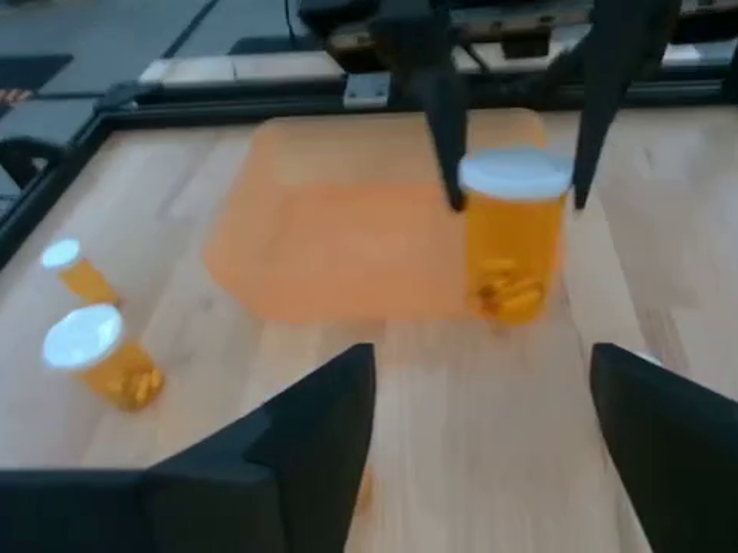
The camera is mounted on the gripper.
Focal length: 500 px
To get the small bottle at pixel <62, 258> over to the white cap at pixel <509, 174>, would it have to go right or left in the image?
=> right
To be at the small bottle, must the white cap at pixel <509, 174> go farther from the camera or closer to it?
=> farther
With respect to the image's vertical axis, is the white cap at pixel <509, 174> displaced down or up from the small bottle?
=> up
